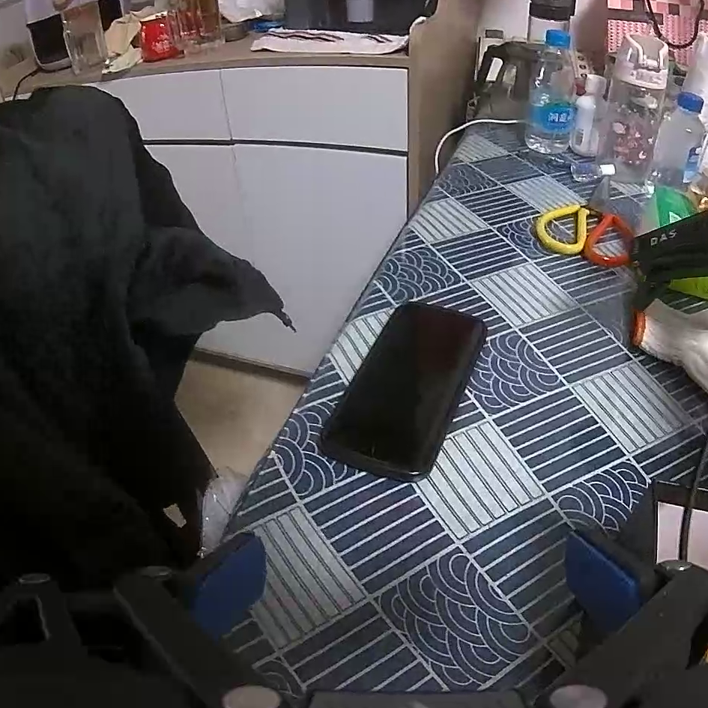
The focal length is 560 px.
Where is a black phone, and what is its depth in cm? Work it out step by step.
Location: (388, 424)
Opposite edges: (358, 369), (455, 408)
Size in pixels = sqrt((455 - 358)^2 + (408 - 369)^2) = 105 px
True size: about 7.7 cm
Distance from the camera = focal length * true size / size in pixels = 560 * 7.7 / 105 = 41.1 cm
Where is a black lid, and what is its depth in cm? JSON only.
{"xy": [551, 1], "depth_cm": 66.3}
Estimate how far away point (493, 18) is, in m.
0.890
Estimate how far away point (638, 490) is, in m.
0.357
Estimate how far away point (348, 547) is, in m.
0.332
